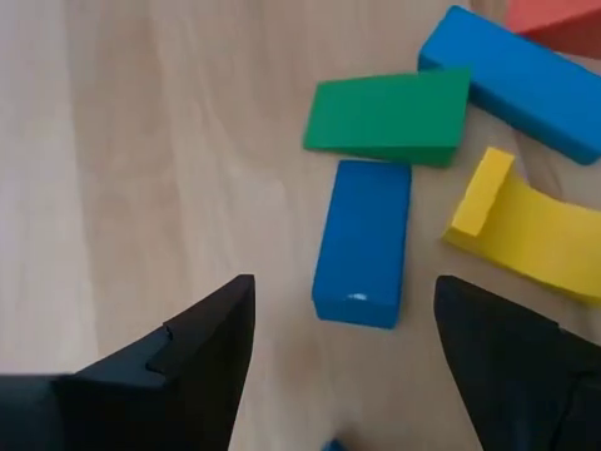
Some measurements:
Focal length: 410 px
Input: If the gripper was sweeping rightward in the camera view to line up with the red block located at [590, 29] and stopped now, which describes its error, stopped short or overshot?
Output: Stopped short
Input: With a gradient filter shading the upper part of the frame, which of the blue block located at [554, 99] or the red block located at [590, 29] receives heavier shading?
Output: The red block
